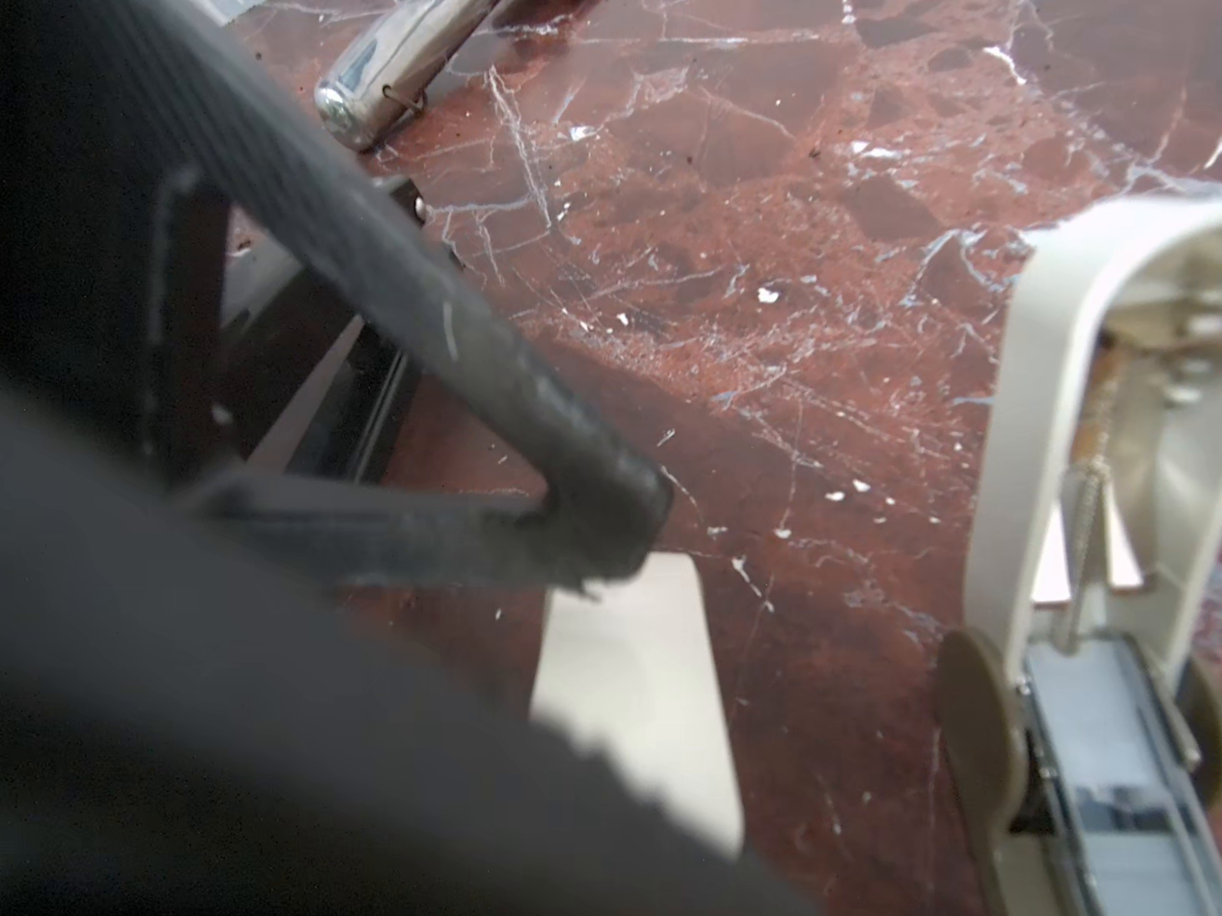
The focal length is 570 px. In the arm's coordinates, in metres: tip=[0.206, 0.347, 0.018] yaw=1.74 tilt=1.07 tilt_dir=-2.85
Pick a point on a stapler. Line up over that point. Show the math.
Stapler: pixel (1164, 300)
Going straight down, the gripper lands at: (613, 833)
Offset right in the picture ≈ 0.077 m
Offset up in the picture ≈ 0.043 m
Picture right, in the arm's axes = (cos(yaw), sin(yaw)) = (cos(1.74), sin(1.74)) = (-0.168, 0.986)
Picture up, in the arm's axes = (-sin(yaw), cos(yaw)) = (-0.986, -0.168)
Move = offset right × picture right + offset up × picture up = 0.077 × (-0.168, 0.986) + 0.043 × (-0.986, -0.168) = (-0.055, 0.069) m
New position = tip + move = (0.206, 0.347) + (-0.055, 0.069) = (0.151, 0.416) m
Distance to move = √((-0.055)² + 0.069²) = 0.088 m
Lined up already (within 0.02 m)? 0.088 ≥ 0.02, so no
